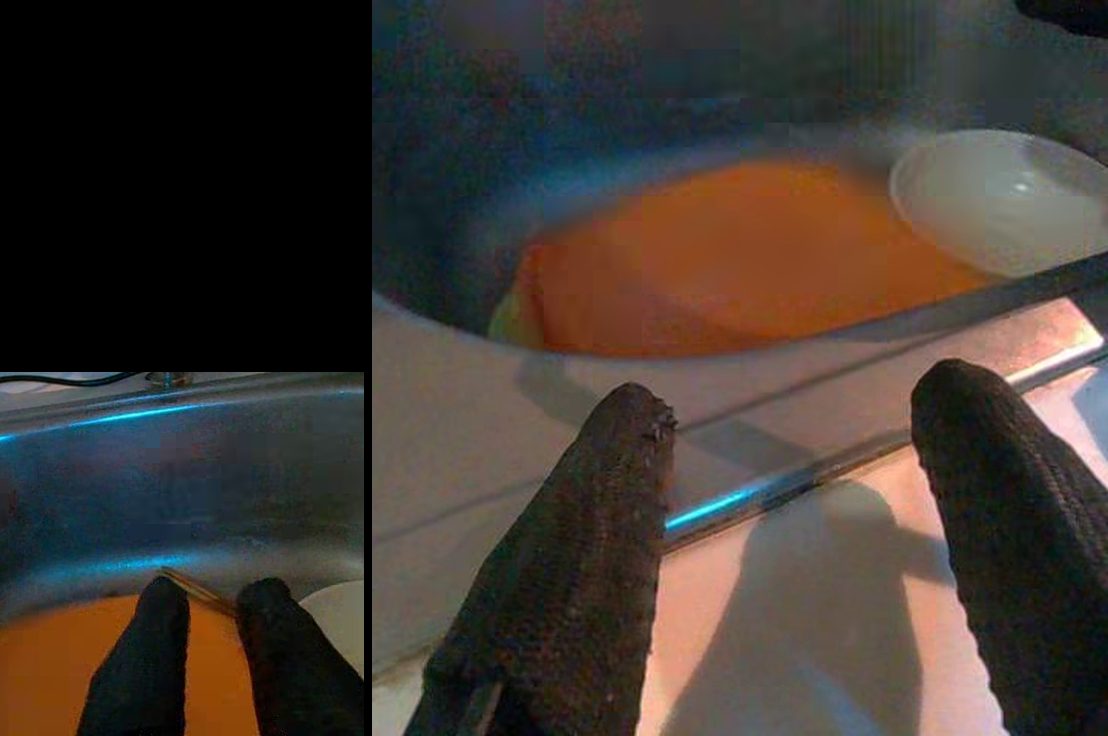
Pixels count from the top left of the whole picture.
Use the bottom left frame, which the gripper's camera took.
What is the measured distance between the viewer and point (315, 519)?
1.174 ft

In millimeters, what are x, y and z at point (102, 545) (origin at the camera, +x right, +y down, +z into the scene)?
(-83, -9, 398)

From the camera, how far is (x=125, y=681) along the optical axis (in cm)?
6.2

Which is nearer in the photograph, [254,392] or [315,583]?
[254,392]

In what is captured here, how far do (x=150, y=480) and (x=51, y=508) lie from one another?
3.93 inches

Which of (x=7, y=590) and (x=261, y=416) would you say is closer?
(x=261, y=416)

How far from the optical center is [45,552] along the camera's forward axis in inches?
15.47

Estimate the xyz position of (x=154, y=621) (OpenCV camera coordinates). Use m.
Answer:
(-0.005, 0.013, 0.076)

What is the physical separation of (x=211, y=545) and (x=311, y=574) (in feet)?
0.341

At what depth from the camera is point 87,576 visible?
405mm

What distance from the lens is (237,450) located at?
333 mm

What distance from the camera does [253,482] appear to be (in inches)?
13.74

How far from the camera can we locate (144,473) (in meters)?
0.350

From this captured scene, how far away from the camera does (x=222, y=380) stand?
0.337 metres

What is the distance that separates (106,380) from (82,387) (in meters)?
0.025

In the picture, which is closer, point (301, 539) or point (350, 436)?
point (350, 436)

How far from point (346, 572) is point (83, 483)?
0.853 ft
